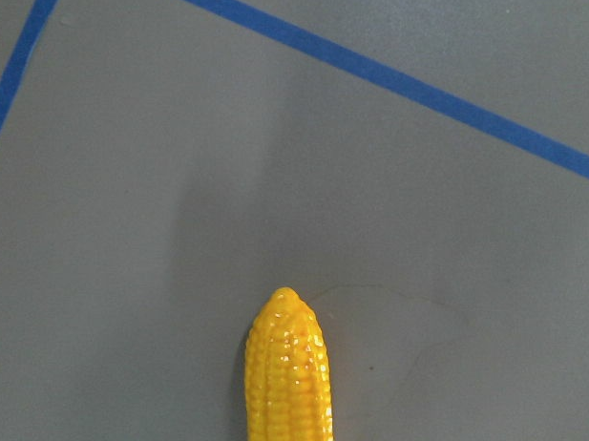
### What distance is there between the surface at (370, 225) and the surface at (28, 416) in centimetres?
20 cm

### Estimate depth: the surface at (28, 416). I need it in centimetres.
22 cm

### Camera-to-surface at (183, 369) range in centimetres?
22 cm

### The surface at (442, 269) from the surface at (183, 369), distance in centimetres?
14 cm

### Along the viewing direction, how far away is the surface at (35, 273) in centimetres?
22 cm

